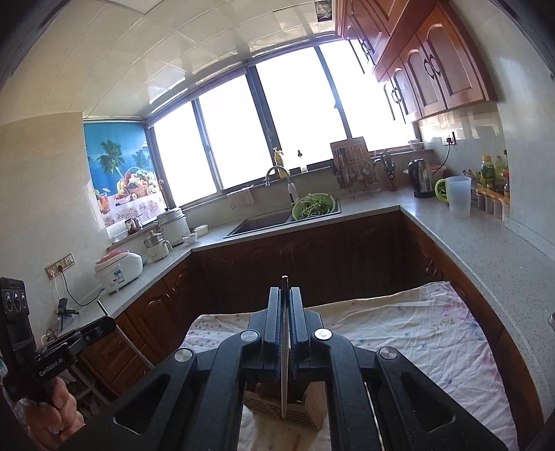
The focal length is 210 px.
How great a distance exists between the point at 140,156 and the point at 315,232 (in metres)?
2.022

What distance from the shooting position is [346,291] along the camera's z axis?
1344mm

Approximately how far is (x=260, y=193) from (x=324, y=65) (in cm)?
135.1

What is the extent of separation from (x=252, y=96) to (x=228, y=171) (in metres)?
0.791

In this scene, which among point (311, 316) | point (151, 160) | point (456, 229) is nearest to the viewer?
point (311, 316)

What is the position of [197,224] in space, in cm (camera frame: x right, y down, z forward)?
(-86.8, -14.1, 206.6)

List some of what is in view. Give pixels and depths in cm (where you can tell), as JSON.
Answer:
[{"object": "slim metal rod-like utensil", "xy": [284, 375]}, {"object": "holder", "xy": [267, 406], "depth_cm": 25.9}]

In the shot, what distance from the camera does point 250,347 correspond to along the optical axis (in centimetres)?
7.2

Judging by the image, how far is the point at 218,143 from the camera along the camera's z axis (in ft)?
6.338

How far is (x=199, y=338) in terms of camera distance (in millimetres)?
582

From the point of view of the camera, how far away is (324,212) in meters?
1.384

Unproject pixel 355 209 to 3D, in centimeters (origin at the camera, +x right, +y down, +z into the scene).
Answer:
(43.5, -17.4, 121.7)

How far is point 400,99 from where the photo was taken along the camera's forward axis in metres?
1.050

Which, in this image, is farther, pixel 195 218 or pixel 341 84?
pixel 195 218

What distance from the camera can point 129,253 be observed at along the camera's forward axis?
1.107m

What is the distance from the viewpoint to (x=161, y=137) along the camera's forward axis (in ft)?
6.544

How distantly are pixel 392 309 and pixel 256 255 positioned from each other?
1019 mm

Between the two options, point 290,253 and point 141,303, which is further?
point 290,253
